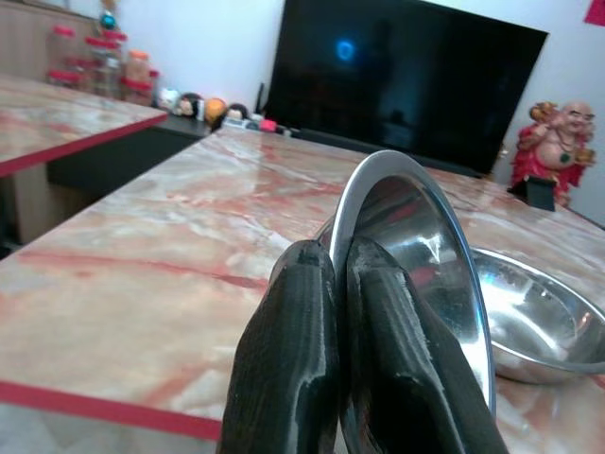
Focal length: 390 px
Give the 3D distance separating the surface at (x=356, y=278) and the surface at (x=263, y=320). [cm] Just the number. 2.2
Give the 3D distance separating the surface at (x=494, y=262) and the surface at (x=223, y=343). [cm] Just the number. 27.5
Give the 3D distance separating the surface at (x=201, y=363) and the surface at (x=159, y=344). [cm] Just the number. 3.2
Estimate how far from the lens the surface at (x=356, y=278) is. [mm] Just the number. 78
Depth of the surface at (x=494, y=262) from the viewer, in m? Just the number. 0.381
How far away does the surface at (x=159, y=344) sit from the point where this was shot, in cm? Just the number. 25.0
